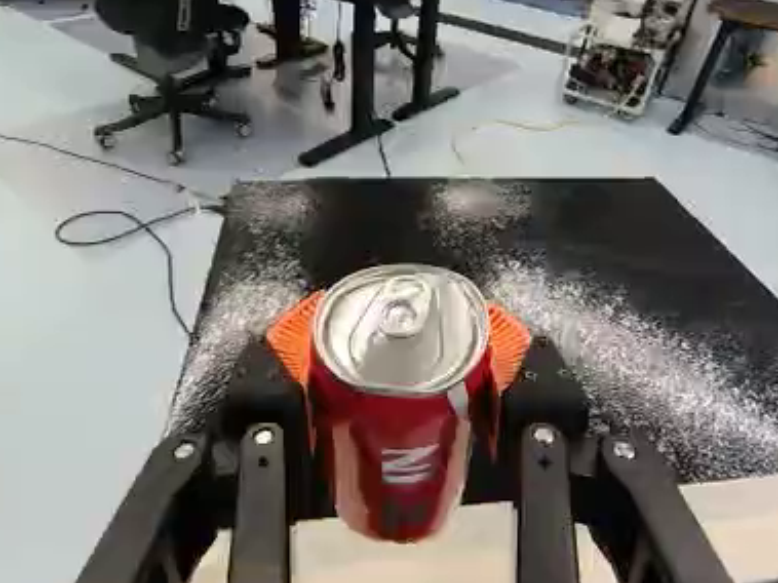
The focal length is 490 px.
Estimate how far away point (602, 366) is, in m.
0.35
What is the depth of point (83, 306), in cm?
137.5
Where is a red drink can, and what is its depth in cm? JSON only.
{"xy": [403, 331], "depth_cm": 15.1}
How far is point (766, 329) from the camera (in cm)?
38.3
